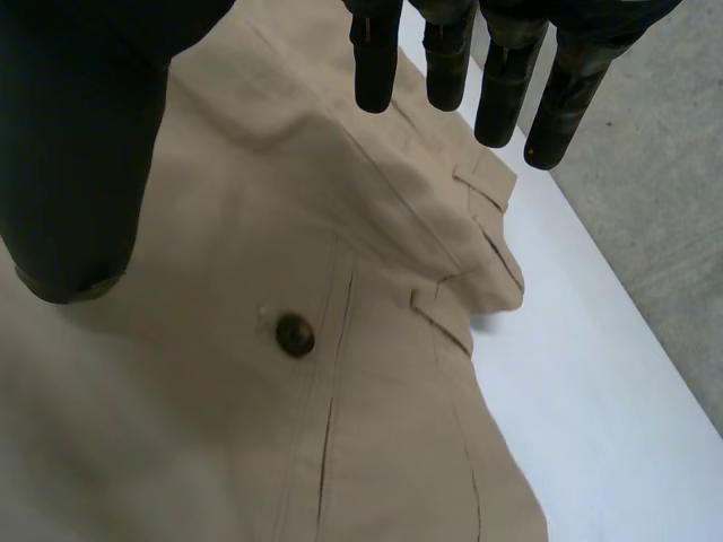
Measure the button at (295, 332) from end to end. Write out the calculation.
True size ≈ 2.0 cm
Edge pixels: (295, 314), (295, 357)
Size in the image = 357 − 314 = 43 px
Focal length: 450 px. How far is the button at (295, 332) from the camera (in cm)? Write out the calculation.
Distance = focal length × true size / size in the image = 450 × 2.0 / 43 = 20.9 cm
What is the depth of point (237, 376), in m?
0.175
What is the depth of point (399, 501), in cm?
18.5
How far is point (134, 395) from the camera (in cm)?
14.7
